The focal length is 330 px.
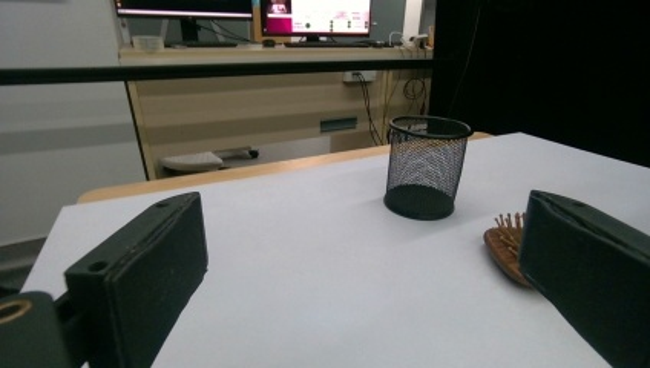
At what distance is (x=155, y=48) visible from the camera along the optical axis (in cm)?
123.8

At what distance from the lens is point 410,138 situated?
1.115ft

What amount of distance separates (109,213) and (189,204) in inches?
14.24

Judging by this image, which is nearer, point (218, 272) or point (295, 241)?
point (218, 272)

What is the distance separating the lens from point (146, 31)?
192.2 cm

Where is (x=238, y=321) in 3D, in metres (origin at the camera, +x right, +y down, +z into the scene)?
(-0.063, 0.098, 0.237)

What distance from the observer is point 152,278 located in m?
0.065

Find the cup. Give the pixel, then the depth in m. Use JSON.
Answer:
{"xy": [423, 166], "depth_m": 0.348}

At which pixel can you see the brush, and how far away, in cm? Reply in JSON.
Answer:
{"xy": [508, 247], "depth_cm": 29.4}

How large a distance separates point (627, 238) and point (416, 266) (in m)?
0.246

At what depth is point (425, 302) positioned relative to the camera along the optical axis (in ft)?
0.842

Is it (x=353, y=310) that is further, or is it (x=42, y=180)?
(x=42, y=180)

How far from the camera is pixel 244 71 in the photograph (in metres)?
1.099

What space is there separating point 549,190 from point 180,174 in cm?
192.1

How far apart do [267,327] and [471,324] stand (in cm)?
14.6

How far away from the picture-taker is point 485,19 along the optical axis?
4.525ft

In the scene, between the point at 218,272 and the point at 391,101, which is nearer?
the point at 218,272

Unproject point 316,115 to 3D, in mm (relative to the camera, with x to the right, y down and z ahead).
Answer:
(-46, -334, 1635)

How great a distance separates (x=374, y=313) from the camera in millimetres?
246
